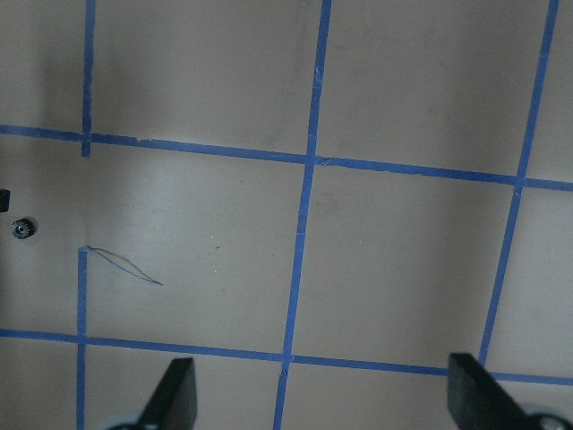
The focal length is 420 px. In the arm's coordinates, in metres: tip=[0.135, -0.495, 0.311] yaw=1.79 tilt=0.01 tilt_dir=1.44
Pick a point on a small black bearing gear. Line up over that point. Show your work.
Small black bearing gear: at (22, 227)
Where the gripper would land: (296, 233)
Gap right in the picture ~ -0.305 m
Gap up in the picture ~ 0.014 m
Picture right, in the arm's axes = (cos(yaw), sin(yaw)) = (cos(1.79), sin(1.79)) = (-0.217, 0.976)
Picture up, in the arm's axes = (-sin(yaw), cos(yaw)) = (-0.976, -0.217)
Move = gap right * picture right + gap up * picture up = -0.305 * (-0.217, 0.976) + 0.014 * (-0.976, -0.217) = (0.053, -0.301) m
New position = tip + move = (0.135, -0.495) + (0.053, -0.301) = (0.188, -0.796) m
Distance to move = sqrt(0.053**2 + (-0.301)**2) = 0.306 m
Lined up before the move (within 0.02 m)? 0.306 >= 0.02, so no
